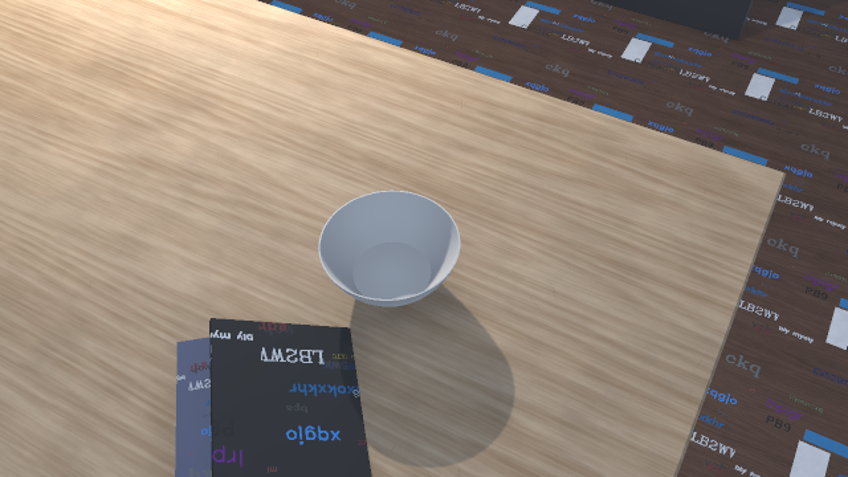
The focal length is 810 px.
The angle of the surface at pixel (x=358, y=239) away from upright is 36°.
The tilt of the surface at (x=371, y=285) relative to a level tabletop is 0°.
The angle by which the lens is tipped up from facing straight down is 39°.
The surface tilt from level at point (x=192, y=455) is 0°.
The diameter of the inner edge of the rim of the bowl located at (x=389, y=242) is 3.9 inches.
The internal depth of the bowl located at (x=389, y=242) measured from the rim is 1.4 inches.
